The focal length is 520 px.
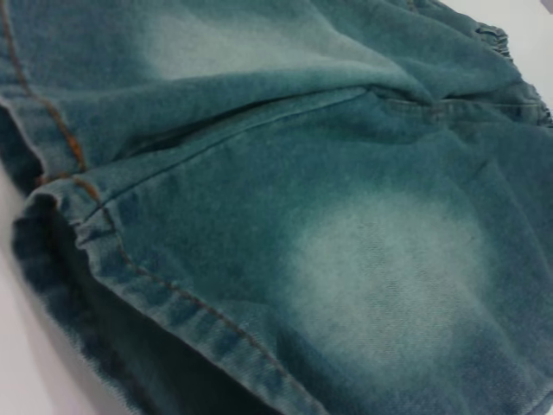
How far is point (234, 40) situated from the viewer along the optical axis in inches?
13.05

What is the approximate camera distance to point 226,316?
0.214 m

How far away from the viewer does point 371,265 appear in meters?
0.283

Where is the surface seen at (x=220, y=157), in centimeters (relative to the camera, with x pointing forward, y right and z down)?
(25.5, -2.4, -2.5)

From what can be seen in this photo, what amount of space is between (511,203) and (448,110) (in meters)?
0.087

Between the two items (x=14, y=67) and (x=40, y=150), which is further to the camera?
(x=14, y=67)

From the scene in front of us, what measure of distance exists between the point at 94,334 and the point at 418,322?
16.6 cm

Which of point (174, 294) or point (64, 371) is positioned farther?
point (174, 294)

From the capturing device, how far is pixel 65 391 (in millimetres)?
176

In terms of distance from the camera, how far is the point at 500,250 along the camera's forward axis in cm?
35.1

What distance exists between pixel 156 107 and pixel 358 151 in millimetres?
141

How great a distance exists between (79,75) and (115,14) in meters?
0.057

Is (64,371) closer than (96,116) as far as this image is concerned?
Yes

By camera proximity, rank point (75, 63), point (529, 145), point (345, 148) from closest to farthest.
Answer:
point (75, 63) < point (345, 148) < point (529, 145)

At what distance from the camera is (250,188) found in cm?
26.3

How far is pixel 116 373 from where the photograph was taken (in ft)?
0.615

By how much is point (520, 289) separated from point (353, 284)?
0.447 ft

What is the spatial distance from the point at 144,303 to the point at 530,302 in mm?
254

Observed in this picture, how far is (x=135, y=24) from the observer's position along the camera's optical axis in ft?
0.955

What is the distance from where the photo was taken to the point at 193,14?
0.325 meters

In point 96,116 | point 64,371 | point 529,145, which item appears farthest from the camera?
point 529,145

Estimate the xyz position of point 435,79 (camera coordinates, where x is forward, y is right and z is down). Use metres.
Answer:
(0.409, 0.127, -0.101)

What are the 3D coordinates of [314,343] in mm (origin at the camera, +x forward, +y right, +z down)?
(237, 19, 60)
